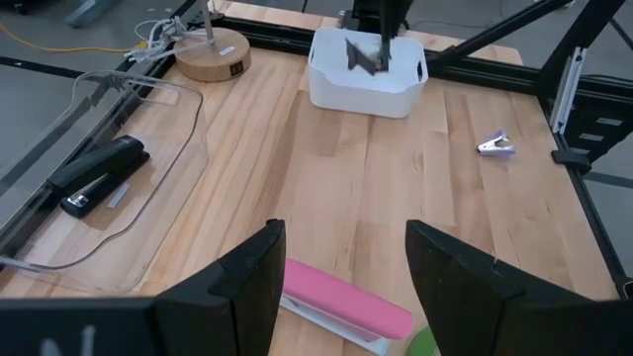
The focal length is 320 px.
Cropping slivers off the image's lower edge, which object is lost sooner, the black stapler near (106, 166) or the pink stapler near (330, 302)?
The pink stapler.

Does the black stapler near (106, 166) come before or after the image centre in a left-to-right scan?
Before.

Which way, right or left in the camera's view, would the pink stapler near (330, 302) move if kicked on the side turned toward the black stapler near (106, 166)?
Right.

